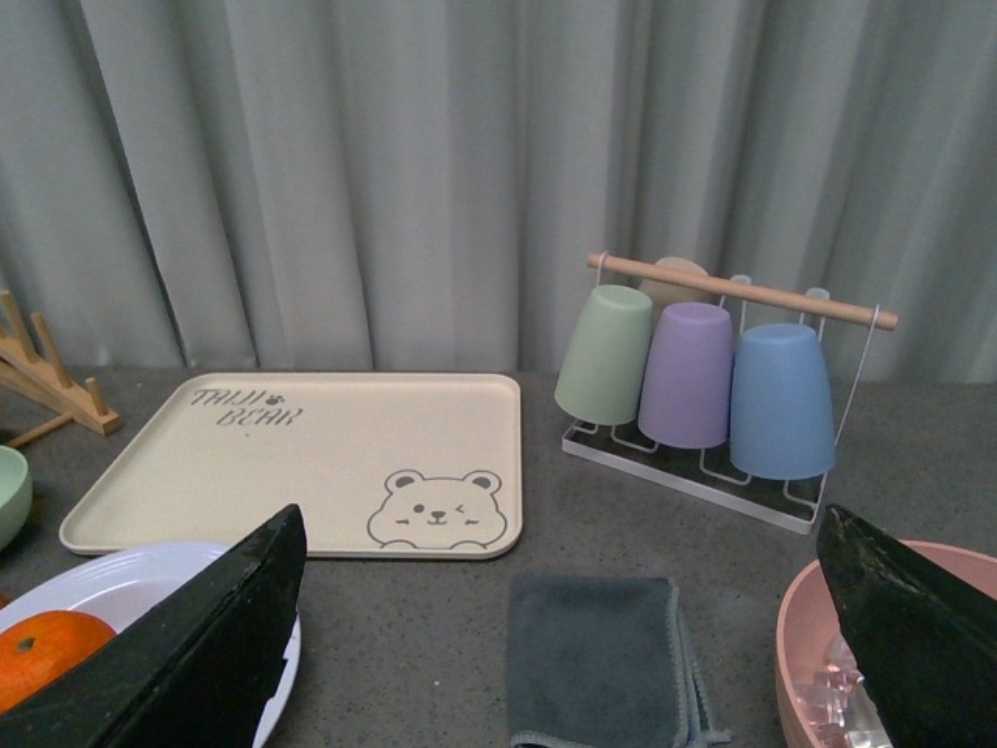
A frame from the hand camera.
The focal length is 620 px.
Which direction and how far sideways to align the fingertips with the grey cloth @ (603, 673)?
For the grey cloth @ (603, 673): 6 centimetres to the right.
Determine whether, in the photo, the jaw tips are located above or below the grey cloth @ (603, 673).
The jaw tips appear above the grey cloth @ (603, 673) in the photo.
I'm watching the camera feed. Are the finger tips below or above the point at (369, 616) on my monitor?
The finger tips appear above the point at (369, 616) in the image.
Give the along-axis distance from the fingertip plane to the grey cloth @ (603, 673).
17 centimetres forward.
